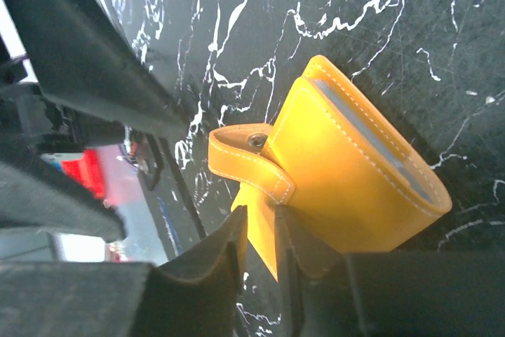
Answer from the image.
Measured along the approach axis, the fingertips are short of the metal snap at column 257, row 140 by 0.025m.
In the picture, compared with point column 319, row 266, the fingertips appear higher.
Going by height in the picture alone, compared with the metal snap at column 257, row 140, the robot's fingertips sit lower.
